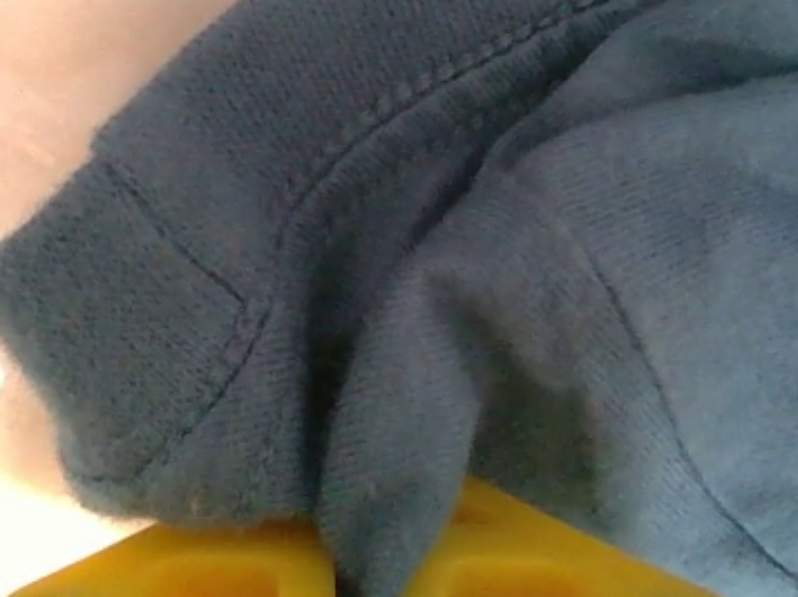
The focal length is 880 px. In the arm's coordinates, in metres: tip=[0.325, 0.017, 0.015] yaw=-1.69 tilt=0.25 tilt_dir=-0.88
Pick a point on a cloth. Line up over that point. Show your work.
Cloth: at (394, 392)
Going straight down, the gripper lands at: (356, 490)
Error right in the picture ≈ 0.002 m
Error up in the picture ≈ 0.018 m
Picture right, in the arm's axes = (cos(yaw), sin(yaw)) = (cos(-1.69), sin(-1.69)) = (-0.119, -0.993)
Picture up, in the arm's axes = (-sin(yaw), cos(yaw)) = (0.993, -0.119)
Move = error right * picture right + error up * picture up = 0.002 * (-0.119, -0.993) + 0.018 * (0.993, -0.119) = (0.018, -0.004) m
Goal = tip + move = (0.325, 0.017) + (0.018, -0.004) = (0.343, 0.013) m
Length of the move = sqrt(0.018^2 + (-0.004)^2) = 0.018 m
Lined up before moving (within 0.02 m)? 0.018 < 0.02, so yes
